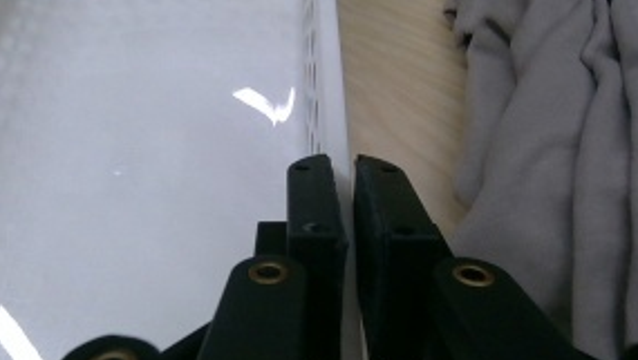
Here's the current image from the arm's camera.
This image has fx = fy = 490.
Using depth, how far is pixel [390, 39] from the cloth near [627, 115]?
Roughly 121 mm.

Find the real distance, not the image one, between pixel [25, 65] and pixel [563, 112].
Roughly 226 mm.

how far away is the cloth near [627, 115] from the camera in this shot
Roughly 136 mm.

between pixel [390, 39] and pixel [515, 260] which is further from camera
Pixel [390, 39].

How far back from the lens is pixel [630, 209]?
Roughly 122 mm.

